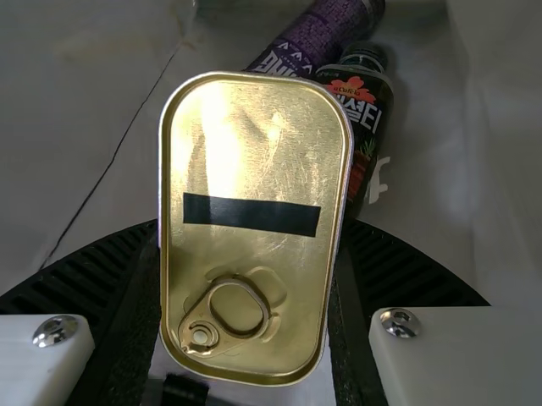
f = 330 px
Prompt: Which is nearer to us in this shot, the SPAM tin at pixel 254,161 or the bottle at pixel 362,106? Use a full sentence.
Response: Looking at the SPAM tin at pixel 254,161 and the bottle at pixel 362,106, what sits nearer the lens is the SPAM tin.

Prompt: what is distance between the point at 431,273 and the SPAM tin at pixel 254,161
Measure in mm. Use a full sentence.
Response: The point at 431,273 and the SPAM tin at pixel 254,161 sit about 56 mm from each other.

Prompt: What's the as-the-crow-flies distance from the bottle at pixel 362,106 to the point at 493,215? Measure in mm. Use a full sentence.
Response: The bottle at pixel 362,106 and the point at 493,215 sit about 133 mm from each other.

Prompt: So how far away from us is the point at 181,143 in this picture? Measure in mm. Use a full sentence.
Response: Looking through the camera, the point at 181,143 is about 97 mm away.

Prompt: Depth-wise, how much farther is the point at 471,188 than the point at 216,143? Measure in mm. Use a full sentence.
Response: The range offset of the point at 471,188 beyond the point at 216,143 is 164 mm.

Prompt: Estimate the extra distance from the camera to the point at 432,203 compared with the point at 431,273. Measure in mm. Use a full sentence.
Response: The extra depth of the point at 432,203 over the point at 431,273 is 177 mm.

